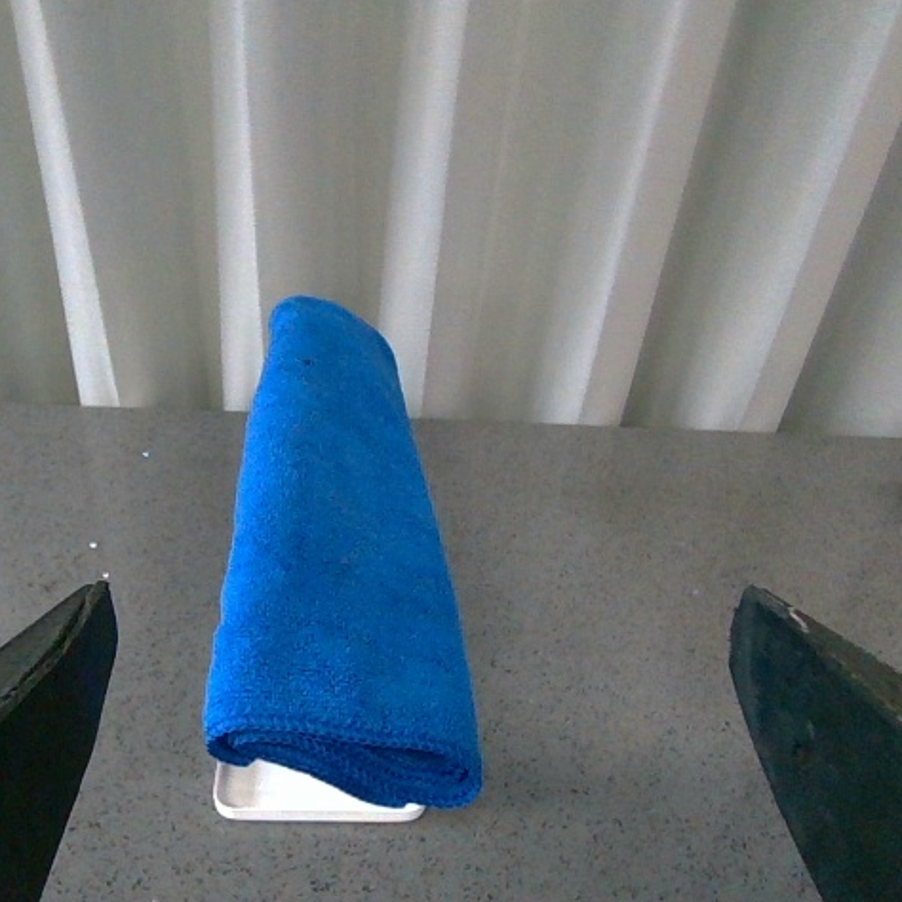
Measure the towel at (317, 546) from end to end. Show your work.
Physical span ≈ 30.9 cm
Opposite edges: (287, 300), (352, 821)
Span in pixels = √((352 − 287)² + (821 − 300)²) = 525 px
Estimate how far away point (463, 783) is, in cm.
29.5
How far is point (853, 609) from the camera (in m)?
0.526
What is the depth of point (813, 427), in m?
0.795
